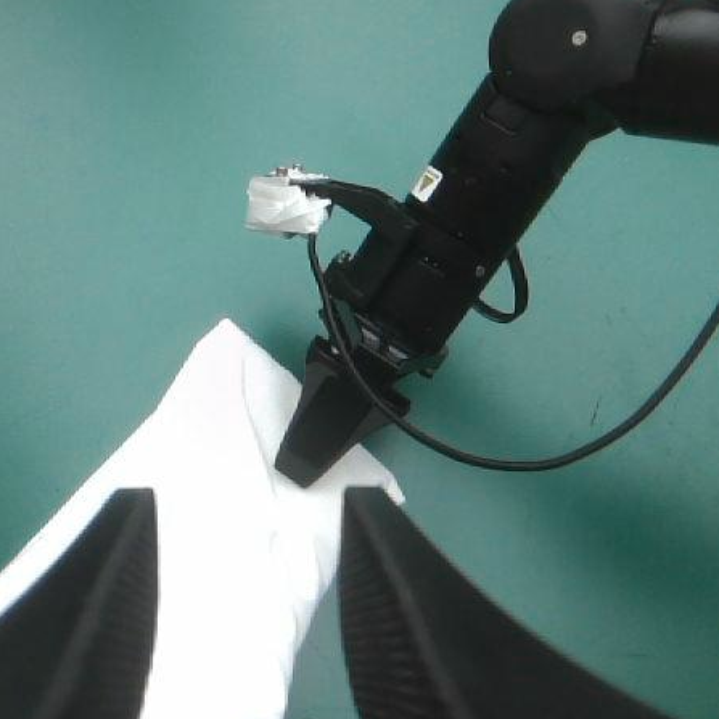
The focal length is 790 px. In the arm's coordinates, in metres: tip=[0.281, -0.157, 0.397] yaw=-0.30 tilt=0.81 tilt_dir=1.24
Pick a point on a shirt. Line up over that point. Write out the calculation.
Shirt: pixel (176, 520)
Going straight down, the gripper lands at: (238, 665)
Offset right in the picture ≈ -0.032 m
Offset up in the picture ≈ 0.073 m
Picture right, in the arm's axes = (cos(yaw), sin(yaw)) = (cos(-0.30), sin(-0.30)) = (0.955, -0.296)
Picture up, in the arm's axes = (-sin(yaw), cos(yaw)) = (0.296, 0.955)
Move = offset right × picture right + offset up × picture up = -0.032 × (0.955, -0.296) + 0.073 × (0.296, 0.955) = (-0.009, 0.079) m
New position = tip + move = (0.281, -0.157) + (-0.009, 0.079) = (0.272, -0.078) m
Length of the move = √((-0.009)² + 0.079²) = 0.080 m
Lined up before moving (within 0.02 m)? 0.080 ≥ 0.02, so no
